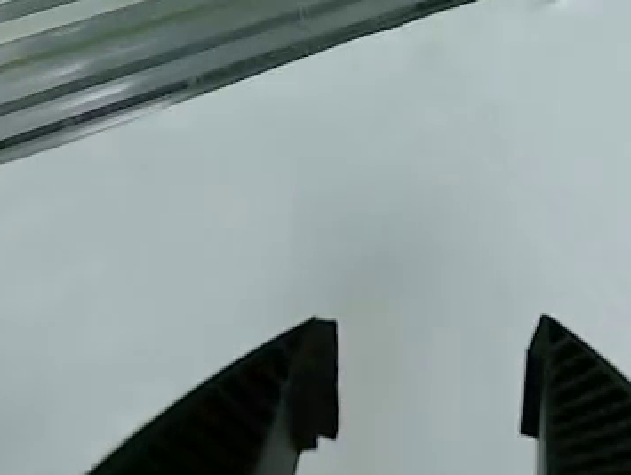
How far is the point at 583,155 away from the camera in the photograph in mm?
381

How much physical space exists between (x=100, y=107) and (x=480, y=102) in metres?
0.24

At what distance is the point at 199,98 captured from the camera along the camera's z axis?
429 millimetres

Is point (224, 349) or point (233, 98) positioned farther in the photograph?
point (233, 98)

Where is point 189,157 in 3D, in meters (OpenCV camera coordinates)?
(-0.063, -0.040, 0.404)

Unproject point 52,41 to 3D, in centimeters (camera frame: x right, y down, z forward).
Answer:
(-15.4, -11.5, 48.2)

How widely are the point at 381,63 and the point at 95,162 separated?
0.518 feet

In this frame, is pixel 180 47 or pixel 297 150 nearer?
pixel 297 150

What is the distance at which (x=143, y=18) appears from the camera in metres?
0.49

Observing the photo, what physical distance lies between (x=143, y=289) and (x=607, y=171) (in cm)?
22.2

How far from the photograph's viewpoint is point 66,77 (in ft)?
1.62

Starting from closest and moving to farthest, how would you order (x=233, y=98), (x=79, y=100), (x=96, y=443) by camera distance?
(x=96, y=443) < (x=233, y=98) < (x=79, y=100)

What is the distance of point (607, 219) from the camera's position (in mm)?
359

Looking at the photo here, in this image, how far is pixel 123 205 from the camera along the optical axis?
0.39m

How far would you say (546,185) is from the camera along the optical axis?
37.3cm

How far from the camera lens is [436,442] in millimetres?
309

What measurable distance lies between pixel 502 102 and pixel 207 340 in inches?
7.57

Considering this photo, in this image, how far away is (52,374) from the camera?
34.2 centimetres

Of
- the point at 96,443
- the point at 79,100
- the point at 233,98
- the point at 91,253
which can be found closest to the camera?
the point at 96,443

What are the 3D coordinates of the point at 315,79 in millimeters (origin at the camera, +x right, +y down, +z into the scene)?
(0, -85, 430)

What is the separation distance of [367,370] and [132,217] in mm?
137

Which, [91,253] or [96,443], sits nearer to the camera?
[96,443]

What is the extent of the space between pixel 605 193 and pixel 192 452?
1.014ft
